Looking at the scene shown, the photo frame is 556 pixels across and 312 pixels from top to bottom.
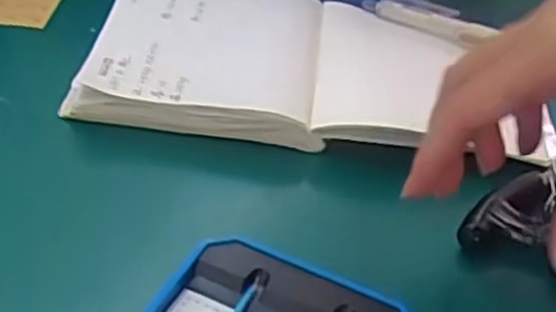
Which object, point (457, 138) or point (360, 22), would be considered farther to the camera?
point (360, 22)

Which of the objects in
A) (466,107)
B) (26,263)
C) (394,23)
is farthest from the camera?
(394,23)

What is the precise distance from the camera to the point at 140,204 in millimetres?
375

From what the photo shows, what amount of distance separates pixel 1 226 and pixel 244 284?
0.143 m

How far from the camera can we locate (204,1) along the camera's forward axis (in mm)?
433

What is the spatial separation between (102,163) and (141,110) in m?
0.035

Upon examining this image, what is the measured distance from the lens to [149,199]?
37.6 centimetres

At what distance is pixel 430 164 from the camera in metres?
0.279

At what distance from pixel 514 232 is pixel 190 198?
157 mm

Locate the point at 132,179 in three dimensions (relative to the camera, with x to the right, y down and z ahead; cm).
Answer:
(-7.3, 1.2, 37.4)

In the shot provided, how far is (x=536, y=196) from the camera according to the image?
0.337 metres

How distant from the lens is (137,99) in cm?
35.8

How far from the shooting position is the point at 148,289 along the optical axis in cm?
36.6

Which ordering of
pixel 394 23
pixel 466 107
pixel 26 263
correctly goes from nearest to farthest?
pixel 466 107
pixel 26 263
pixel 394 23

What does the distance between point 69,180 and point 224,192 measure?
7.7 centimetres

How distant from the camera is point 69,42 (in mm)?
444

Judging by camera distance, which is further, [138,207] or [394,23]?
[394,23]

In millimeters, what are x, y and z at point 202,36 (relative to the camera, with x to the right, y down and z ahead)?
(-44, -69, 427)

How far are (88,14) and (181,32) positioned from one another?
83 mm

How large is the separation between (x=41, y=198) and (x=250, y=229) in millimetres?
106

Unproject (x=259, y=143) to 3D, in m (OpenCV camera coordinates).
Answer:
(-0.009, -0.006, 0.369)

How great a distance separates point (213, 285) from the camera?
27.6 cm

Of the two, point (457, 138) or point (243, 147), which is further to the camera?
point (243, 147)
